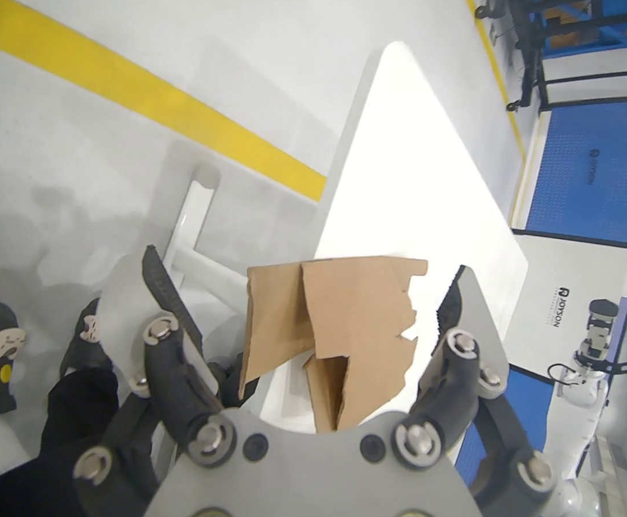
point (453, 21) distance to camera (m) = 1.4
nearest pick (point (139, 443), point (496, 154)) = point (139, 443)
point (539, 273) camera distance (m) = 2.8
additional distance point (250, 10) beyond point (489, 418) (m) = 0.6
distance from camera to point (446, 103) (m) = 1.5
